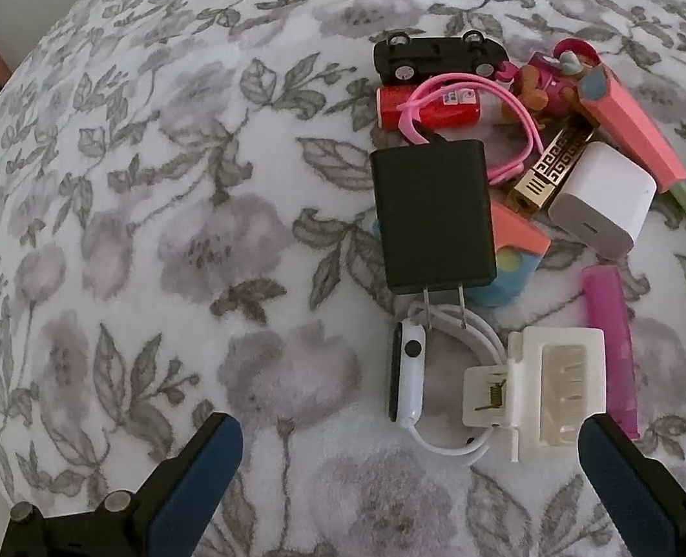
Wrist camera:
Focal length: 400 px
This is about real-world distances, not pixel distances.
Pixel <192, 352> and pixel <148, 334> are 3.0 cm apart.
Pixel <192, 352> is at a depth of 18.2 cm.
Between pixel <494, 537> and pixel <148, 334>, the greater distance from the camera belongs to pixel <148, 334>.
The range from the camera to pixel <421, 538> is 13.5 cm.
